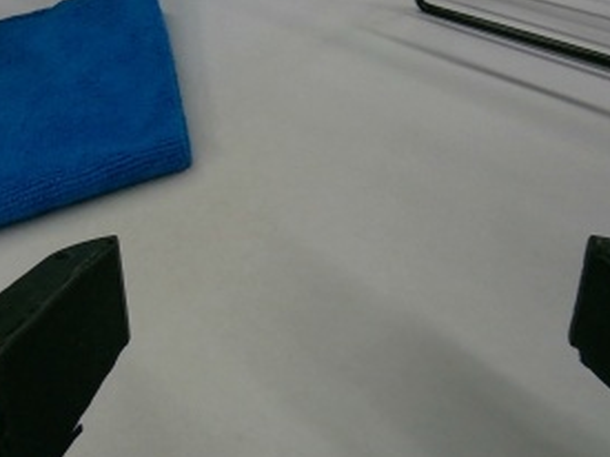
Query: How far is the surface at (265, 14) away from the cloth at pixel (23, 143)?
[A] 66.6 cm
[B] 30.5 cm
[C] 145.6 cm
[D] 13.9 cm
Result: D
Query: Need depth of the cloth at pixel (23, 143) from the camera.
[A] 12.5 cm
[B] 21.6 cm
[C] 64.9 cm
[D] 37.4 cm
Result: B
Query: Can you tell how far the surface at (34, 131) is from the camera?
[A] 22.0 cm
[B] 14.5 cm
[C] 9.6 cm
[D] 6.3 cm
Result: A
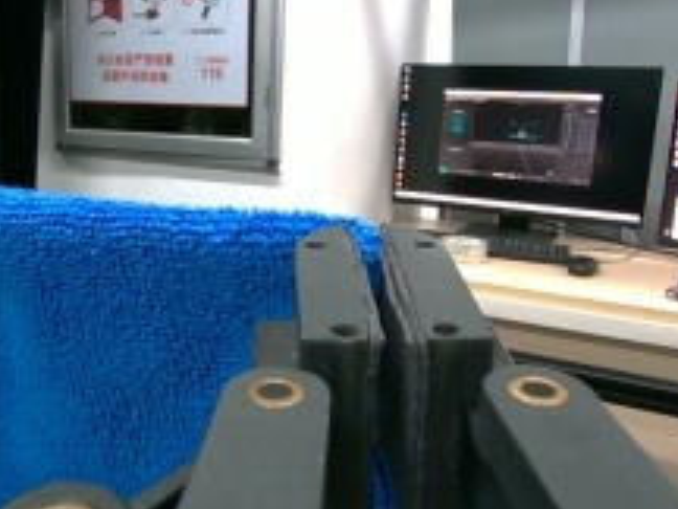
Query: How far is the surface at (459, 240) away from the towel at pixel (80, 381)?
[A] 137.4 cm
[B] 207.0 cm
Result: A
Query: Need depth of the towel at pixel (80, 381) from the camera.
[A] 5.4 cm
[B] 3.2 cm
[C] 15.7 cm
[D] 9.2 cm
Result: C
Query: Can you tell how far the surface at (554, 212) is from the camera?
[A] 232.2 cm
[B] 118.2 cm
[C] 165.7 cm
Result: C
